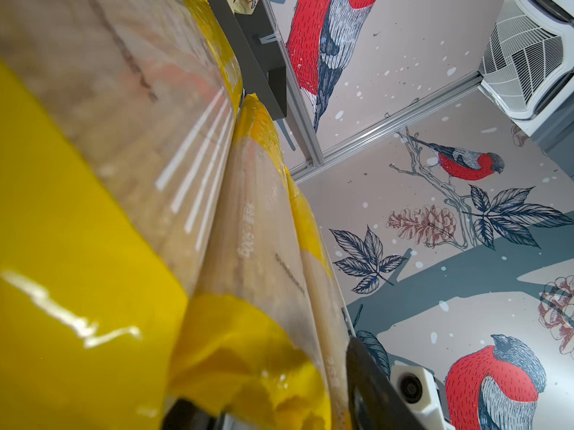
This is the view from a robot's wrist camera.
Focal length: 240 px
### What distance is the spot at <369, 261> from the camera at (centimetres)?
69.7

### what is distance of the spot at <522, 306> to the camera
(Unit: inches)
22.1

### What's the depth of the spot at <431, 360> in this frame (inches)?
23.4

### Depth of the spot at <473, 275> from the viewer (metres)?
0.606

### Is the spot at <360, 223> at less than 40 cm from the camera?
No

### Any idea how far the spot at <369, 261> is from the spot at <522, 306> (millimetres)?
342

